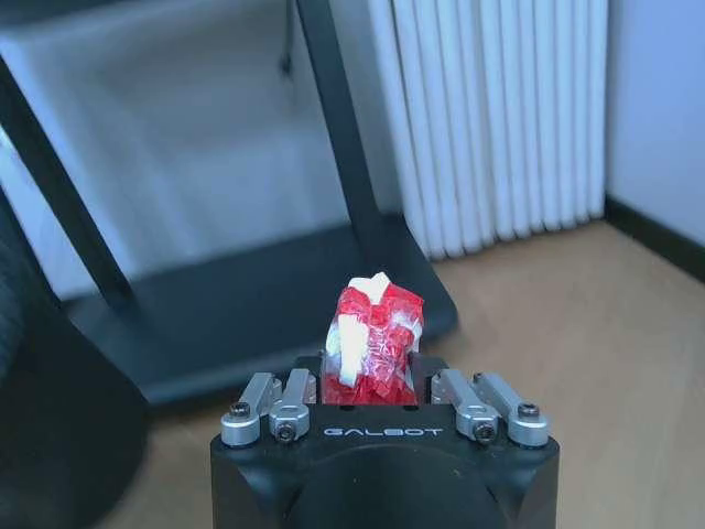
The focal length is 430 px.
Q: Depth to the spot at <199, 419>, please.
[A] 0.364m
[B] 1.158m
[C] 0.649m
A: [C]
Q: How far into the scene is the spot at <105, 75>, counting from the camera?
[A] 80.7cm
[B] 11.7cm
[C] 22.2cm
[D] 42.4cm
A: [A]
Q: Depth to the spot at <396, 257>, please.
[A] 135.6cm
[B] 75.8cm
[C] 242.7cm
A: [B]
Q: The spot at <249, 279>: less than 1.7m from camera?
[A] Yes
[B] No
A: [A]
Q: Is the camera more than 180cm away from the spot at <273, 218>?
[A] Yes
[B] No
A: [B]
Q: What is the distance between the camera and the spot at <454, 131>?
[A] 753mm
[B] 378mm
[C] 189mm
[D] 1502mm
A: [A]
